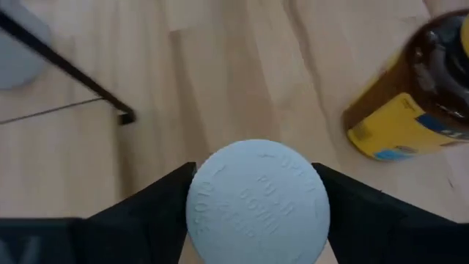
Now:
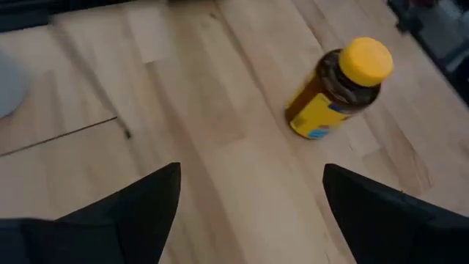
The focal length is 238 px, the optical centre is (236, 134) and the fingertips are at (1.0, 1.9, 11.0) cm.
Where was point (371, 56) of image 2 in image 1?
out of view
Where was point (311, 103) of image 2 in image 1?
[385, 109]
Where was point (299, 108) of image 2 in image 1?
[365, 114]
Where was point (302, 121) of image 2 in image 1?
[368, 133]
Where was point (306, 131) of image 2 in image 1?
[373, 149]
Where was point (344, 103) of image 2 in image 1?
[452, 118]
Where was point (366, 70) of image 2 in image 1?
out of view
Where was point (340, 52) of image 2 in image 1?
[466, 16]
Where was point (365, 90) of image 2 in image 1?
out of view
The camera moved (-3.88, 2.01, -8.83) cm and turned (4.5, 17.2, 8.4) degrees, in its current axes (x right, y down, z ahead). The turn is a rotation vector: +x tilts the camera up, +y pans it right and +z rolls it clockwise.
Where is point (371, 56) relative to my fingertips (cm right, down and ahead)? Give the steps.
Match in image 1: out of view, so can't triangulate
Depth ≈ 21.7 cm
Right of the camera ≈ 12.5 cm
Down from the camera ≈ -7.2 cm
Offset = (right, down, depth) - fingertips = (12.5, -7.2, 21.7) - (1.0, 1.9, 11.0) = (11.5, -9.1, 10.7) cm
Between the fingers? no
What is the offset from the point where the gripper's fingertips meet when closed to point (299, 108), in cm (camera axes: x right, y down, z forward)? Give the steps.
Match in image 1: (365, 114)
Lens distortion: small
Without the rotation = (365, 114) rotated by (-4.5, -17.2, -8.4) degrees = (281, 122)
Parallax in x = 281 - 299 = -18 px
Pixels from centre = 281 - 236 = 45 px
Depth = (focal length × move right - pixels from centre × move ahead) / parallax = (238 × (-3.88) - 45 × (-8.83)) / (-18) = (-923.44 - (-397.35)) / (-18) = -526.09 / (-18) = 29.2 cm
Right of the camera = (x - centre x) × depth / focal length = (299 - 236) × 29.2 / 238 = 7.7 cm
Down from the camera = (y - centre y) × depth / focal length = (108 - 134) × 29.2 / 238 = -3.2 cm
Offset = (right, down, depth) - fingertips = (7.7, -3.2, 29.2) - (1.0, 1.9, 11.0) = (6.7, -5.1, 18.2) cm
Between the fingers? no
